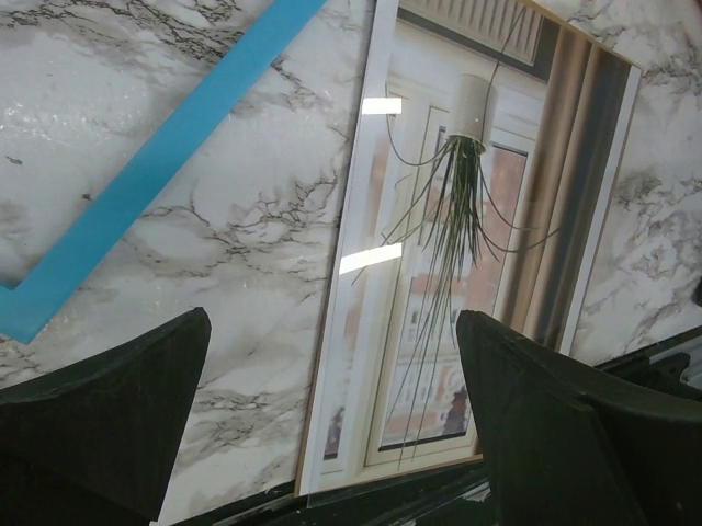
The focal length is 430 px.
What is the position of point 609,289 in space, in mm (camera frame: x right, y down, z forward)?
(287, 24, 478)

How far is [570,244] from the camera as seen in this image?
424mm

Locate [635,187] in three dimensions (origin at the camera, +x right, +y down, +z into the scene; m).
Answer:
(0.306, -0.087, 0.462)

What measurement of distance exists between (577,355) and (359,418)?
0.280 metres

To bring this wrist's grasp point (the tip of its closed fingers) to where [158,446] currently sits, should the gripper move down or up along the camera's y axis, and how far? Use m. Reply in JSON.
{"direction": "down", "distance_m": 0.027}

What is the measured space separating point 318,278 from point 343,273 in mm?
19

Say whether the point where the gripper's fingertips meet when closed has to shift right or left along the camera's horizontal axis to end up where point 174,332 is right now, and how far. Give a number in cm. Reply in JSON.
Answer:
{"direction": "left", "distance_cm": 4.4}

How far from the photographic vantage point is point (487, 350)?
0.390ft

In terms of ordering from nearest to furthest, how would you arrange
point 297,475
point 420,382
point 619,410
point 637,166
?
1. point 619,410
2. point 297,475
3. point 420,382
4. point 637,166

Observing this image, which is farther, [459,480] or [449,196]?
[459,480]

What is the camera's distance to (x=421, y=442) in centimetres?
38.0

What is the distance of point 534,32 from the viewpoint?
1.121ft

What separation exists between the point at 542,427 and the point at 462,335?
0.060 metres

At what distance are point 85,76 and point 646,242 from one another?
1.829ft

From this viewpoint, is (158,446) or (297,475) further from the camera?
(297,475)

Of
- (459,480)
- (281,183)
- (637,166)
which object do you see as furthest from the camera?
(637,166)

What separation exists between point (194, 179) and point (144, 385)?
6.74 inches

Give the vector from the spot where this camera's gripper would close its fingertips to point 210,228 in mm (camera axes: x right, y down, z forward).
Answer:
(-80, -43, 109)

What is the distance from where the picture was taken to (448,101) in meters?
0.315

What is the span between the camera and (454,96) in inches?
12.49

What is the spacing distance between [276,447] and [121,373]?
0.246m

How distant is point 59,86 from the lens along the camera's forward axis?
8.23 inches

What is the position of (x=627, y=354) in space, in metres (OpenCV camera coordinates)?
(0.342, 0.108, 0.530)

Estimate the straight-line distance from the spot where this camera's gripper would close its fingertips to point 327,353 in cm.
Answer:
17.1

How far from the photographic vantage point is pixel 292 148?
0.271m

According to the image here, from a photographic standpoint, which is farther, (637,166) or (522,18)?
(637,166)

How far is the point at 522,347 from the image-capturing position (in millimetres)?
105
